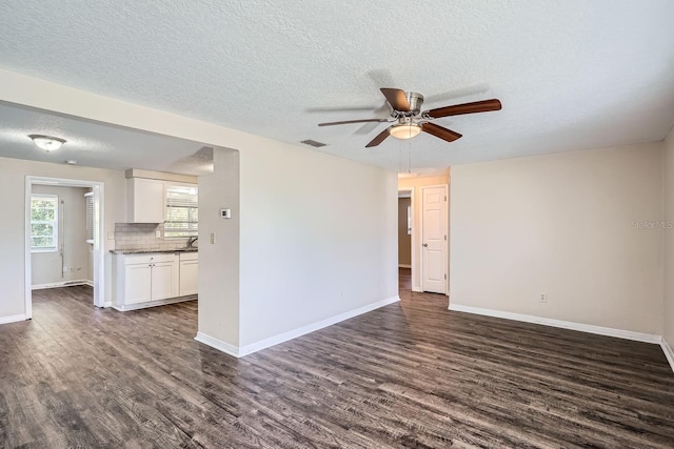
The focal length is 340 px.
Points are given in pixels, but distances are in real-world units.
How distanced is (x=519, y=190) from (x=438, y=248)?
6.96ft

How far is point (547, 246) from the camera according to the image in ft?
15.0

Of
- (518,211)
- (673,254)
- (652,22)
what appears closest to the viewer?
(652,22)

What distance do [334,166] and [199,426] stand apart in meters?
3.38

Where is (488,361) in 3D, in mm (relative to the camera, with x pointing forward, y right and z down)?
(3352, 1502, 1361)

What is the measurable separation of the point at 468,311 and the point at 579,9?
4454mm

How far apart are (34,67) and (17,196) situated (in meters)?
3.90

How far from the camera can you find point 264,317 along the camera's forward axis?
3.78m

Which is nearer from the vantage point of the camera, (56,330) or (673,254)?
(673,254)

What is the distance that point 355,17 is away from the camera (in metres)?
1.61

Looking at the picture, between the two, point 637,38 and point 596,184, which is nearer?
point 637,38

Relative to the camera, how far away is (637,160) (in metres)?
4.00

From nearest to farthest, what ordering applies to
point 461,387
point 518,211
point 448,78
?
point 448,78 < point 461,387 < point 518,211

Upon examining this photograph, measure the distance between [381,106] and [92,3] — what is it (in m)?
1.91

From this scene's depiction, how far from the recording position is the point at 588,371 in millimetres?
3117

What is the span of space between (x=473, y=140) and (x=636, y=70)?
5.68ft

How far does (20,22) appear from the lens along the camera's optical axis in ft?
5.34

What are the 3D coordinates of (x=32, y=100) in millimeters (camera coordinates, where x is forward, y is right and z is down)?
(2215, -2003, -816)

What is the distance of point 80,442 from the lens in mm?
2145

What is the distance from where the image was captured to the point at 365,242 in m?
5.32

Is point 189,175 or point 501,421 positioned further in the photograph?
point 189,175

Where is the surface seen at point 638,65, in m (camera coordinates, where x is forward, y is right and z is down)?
(2.06, 1.85, -0.97)

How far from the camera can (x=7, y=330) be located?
437 centimetres
